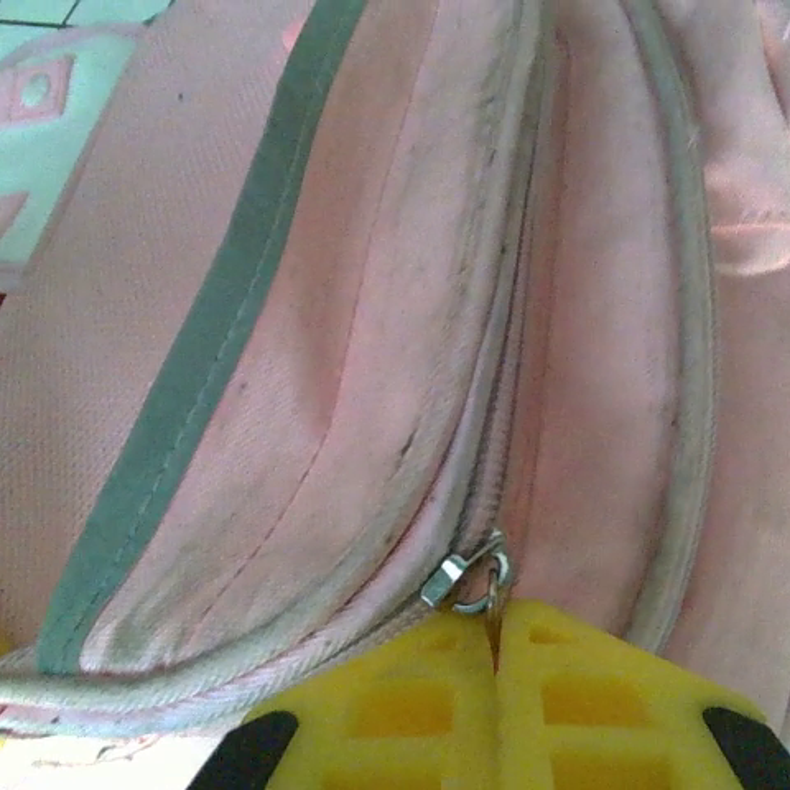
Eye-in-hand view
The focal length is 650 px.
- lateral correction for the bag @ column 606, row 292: right
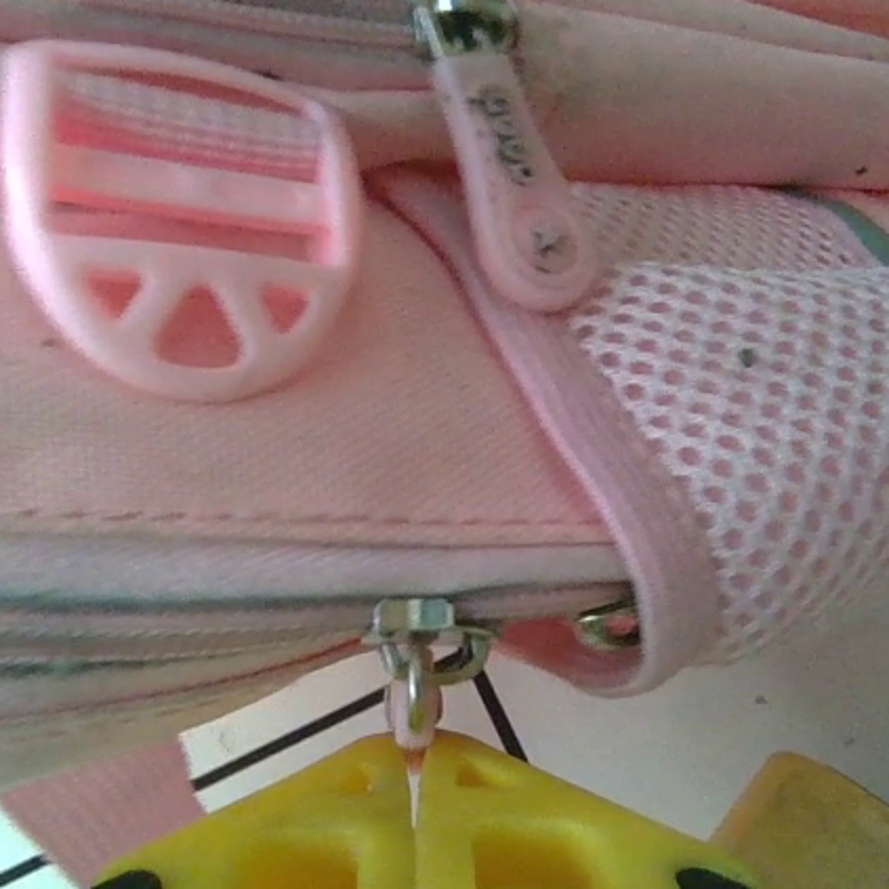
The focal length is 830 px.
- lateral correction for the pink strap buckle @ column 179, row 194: left
